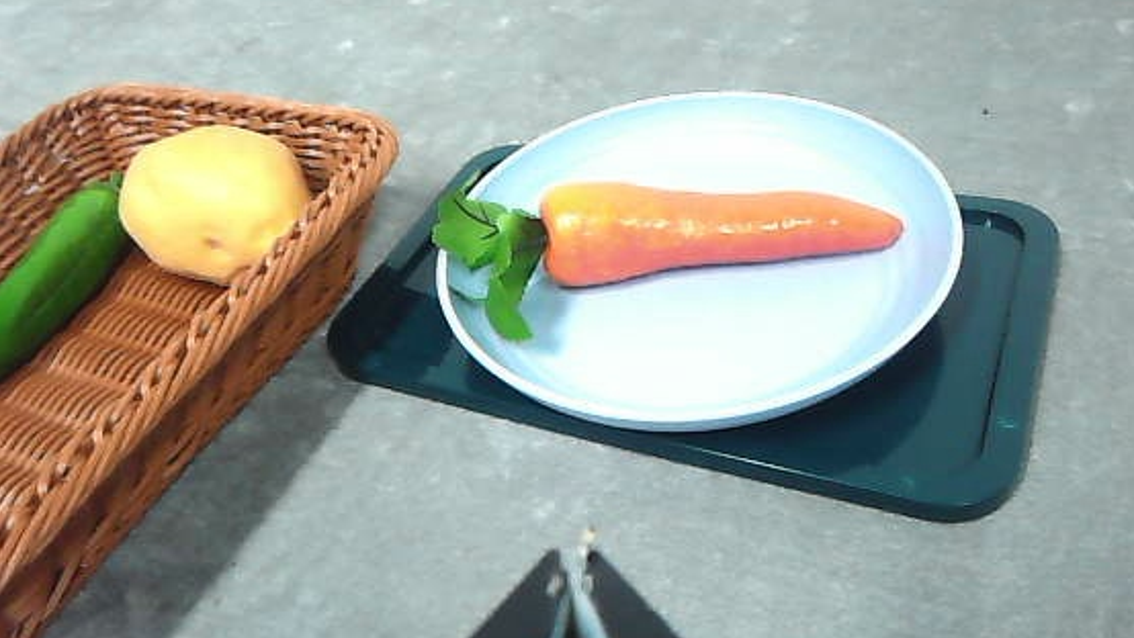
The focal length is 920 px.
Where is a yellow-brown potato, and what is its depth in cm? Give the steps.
Position in the image: (213, 199)
Opposite edges: (146, 252), (275, 139)
Apparent size = √((275 − 146)² + (252 − 139)²) = 171 px
Real size ≈ 7.2 cm
Distance = focal length × real size ÷ apparent size = 920 × 7.2 ÷ 171 = 38.7 cm
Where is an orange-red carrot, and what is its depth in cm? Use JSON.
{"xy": [721, 230], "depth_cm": 34.8}
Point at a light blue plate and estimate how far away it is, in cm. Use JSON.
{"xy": [721, 358], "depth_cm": 33.4}
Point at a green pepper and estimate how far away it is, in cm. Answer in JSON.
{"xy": [13, 303], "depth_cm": 37.4}
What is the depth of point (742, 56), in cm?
49.4
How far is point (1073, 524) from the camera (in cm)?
27.8
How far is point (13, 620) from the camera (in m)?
0.283
